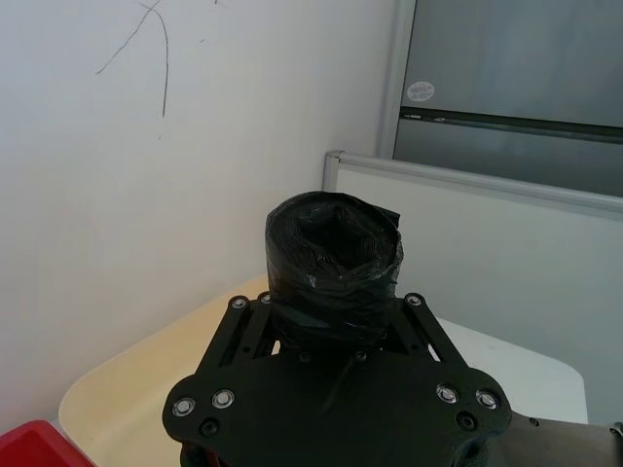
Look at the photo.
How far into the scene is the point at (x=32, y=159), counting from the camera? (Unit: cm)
33.5
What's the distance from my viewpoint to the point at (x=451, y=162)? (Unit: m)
0.844
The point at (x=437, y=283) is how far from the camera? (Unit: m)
0.757
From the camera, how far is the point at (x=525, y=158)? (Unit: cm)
78.4
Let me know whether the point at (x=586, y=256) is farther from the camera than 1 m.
no
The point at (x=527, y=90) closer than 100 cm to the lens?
yes
